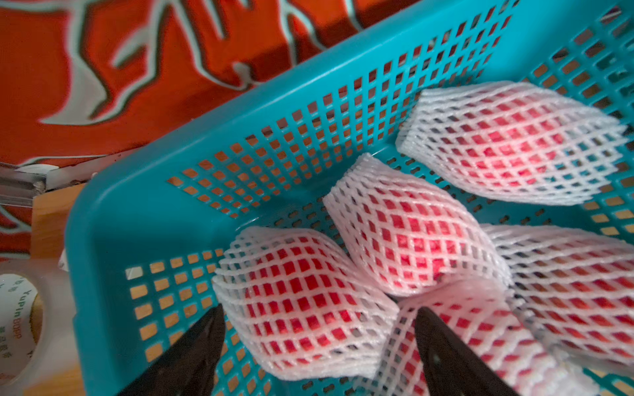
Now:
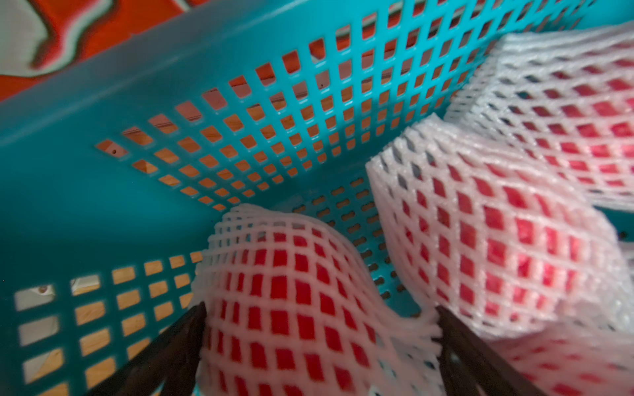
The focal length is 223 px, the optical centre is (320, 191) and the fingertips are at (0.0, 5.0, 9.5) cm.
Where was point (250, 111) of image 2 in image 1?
[257, 151]
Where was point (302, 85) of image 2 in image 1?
[289, 134]
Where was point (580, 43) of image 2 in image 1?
[463, 98]
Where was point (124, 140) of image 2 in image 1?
[183, 175]
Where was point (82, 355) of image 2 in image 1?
[161, 308]
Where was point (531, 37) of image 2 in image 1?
[437, 92]
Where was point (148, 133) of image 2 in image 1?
[196, 170]
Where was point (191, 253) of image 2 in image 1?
[216, 250]
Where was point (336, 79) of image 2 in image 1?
[311, 127]
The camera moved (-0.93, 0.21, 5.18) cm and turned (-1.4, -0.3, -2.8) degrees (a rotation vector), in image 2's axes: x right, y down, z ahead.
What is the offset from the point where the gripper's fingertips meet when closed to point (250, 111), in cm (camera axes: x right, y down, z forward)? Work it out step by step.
In image 1: (257, 151)
Lens distortion: small
Corrected for the turn = (257, 151) rotated by (1.4, 0.3, 2.8) degrees = (260, 142)
Shift in y = 142 - 111 = 31 px
Pixels from centre = 142 - 191 = -49 px
Depth = (focal length * move down - pixels from centre * move ahead) / shift = (223 * 0.21 - (-49) * 5.18) / 31 = (46.83 - (-253.82)) / 31 = 300.65 / 31 = 9.7 cm
Right of the camera ~ -3.1 cm
Down from the camera ~ -3.3 cm
From the fingertips = (right, down, depth) - fingertips = (-3.1, -3.3, 9.7) - (0.0, 5.0, 9.5) = (-3.1, -8.3, 0.2) cm
Would the fingertips close on that exact spot? no
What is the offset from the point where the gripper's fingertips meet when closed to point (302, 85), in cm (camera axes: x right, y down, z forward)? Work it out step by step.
In image 1: (289, 134)
Lens distortion: small
Corrected for the turn = (289, 134) rotated by (1.4, 0.3, 2.8) degrees = (293, 127)
Shift in y = 127 - 85 = 42 px
Pixels from centre = 127 - 191 = -64 px
Depth = (focal length * move down - pixels from centre * move ahead) / shift = (223 * 0.21 - (-64) * 5.18) / 42 = (46.83 - (-331.52)) / 42 = 378.35 / 42 = 9.0 cm
Right of the camera ~ -0.7 cm
Down from the camera ~ -4.0 cm
From the fingertips = (right, down, depth) - fingertips = (-0.7, -4.0, 9.0) - (0.0, 5.0, 9.5) = (-0.7, -9.0, -0.5) cm
Would the fingertips close on that exact spot? no
